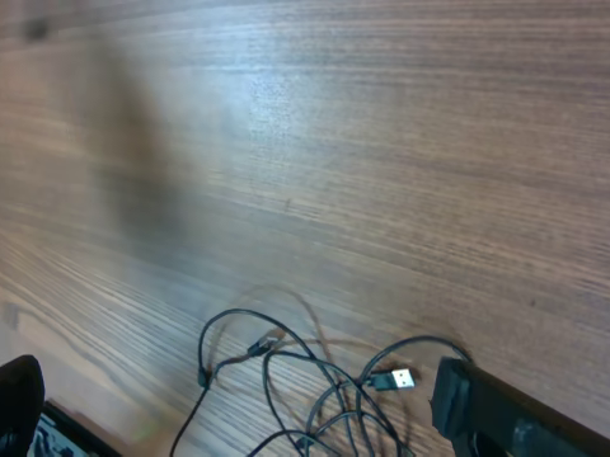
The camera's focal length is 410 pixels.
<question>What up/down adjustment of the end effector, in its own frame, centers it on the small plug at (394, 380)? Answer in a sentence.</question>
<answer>The up/down offset of the small plug at (394, 380) from the tool axis, in gripper coordinates, is 14.9 centimetres down.</answer>
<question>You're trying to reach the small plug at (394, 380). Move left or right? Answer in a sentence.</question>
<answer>Relative to the end effector, the small plug at (394, 380) falls on the right.</answer>
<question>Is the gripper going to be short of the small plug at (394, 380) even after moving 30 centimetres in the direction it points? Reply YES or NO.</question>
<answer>NO</answer>
